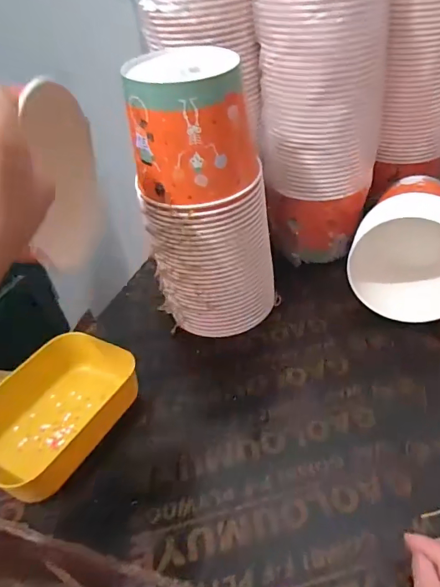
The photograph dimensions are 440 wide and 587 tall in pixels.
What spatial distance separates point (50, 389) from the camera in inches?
23.54

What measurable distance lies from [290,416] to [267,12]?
1.644ft

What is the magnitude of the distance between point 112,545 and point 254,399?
0.698 feet

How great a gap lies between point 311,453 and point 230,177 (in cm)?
33.0

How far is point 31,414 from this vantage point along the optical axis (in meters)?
0.582

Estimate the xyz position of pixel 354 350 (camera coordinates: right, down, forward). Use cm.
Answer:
(18.6, 7.7, 58.2)

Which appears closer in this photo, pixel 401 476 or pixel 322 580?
pixel 322 580

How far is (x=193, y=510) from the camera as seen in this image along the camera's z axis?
1.518ft

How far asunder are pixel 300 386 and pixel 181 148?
32.1 centimetres

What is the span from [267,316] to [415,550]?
1.222ft

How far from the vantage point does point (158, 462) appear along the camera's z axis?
1.673 ft

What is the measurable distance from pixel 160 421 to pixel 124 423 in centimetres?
4.5

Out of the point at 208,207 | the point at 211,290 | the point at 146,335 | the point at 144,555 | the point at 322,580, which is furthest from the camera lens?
the point at 146,335

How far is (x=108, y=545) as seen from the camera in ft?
1.495

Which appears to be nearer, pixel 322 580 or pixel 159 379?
pixel 322 580

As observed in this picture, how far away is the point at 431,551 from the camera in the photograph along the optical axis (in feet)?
1.117

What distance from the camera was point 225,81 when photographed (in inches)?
17.53

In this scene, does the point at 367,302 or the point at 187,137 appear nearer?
the point at 187,137

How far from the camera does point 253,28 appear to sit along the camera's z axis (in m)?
0.563

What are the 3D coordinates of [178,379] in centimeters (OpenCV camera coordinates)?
(-5.3, 11.5, 59.6)

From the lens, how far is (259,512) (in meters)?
0.450

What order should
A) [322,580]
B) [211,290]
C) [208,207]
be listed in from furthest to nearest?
[211,290] > [208,207] > [322,580]

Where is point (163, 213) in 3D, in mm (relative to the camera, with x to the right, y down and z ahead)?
(-65, -96, 522)
